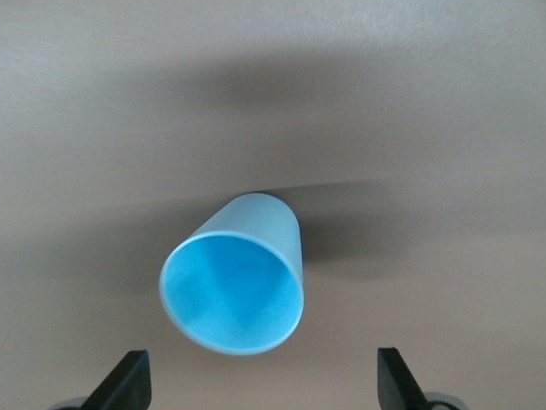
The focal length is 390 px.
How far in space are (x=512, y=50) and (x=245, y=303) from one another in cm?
21.4

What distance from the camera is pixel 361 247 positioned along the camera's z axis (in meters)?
0.27

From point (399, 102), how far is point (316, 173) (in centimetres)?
6.7

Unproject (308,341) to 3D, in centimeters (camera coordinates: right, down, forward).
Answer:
(2.9, 11.0, 30.8)

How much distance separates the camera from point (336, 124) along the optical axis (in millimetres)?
241

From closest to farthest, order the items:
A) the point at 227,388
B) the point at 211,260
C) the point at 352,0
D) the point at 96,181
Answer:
the point at 352,0
the point at 211,260
the point at 96,181
the point at 227,388

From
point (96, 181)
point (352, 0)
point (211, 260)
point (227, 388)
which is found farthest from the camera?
point (227, 388)

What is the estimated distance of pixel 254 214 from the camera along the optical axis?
224 mm

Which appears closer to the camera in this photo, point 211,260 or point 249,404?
point 211,260

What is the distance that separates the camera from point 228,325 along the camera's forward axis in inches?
9.02

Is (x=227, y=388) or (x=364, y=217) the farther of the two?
(x=227, y=388)

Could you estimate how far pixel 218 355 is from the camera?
0.33 m

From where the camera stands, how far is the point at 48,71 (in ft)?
0.84

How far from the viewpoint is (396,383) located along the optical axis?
118 mm

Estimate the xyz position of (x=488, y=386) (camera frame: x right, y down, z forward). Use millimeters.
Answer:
(173, 146, 298)

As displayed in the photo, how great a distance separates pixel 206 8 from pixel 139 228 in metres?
0.16

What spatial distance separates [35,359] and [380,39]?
0.40m

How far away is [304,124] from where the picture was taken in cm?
24.4

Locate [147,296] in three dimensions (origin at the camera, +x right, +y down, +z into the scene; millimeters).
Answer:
(-101, 74, 315)

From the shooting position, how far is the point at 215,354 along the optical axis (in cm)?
32.8

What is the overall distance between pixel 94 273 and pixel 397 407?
0.878ft

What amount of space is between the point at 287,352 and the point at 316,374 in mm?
32

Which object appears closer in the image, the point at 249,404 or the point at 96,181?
the point at 96,181
